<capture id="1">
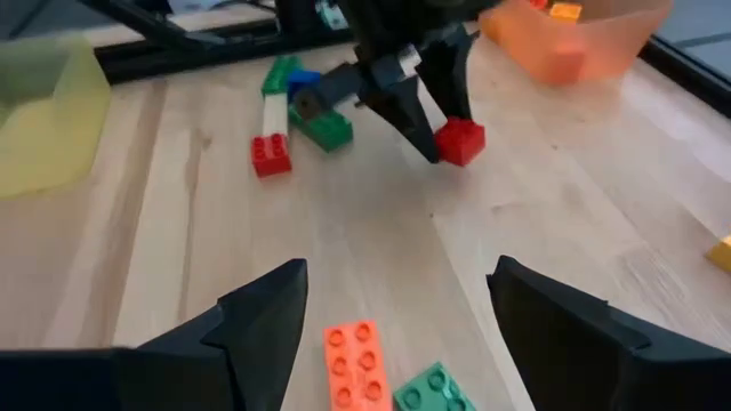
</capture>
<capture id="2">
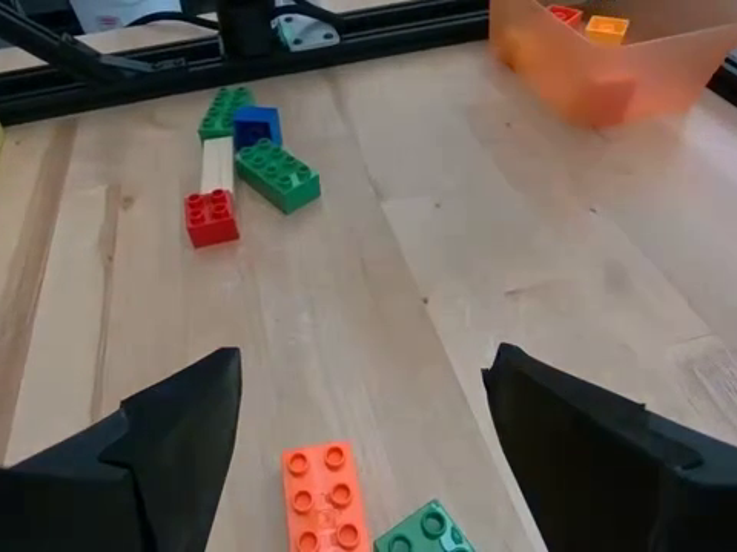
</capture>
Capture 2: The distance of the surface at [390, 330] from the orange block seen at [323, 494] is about ten centimetres.
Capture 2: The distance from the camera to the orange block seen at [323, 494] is twenty centimetres.
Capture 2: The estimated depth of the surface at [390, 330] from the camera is twenty-eight centimetres.
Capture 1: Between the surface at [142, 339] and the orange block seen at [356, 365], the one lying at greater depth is the surface at [142, 339].
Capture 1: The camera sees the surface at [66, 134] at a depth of thirty-three centimetres.
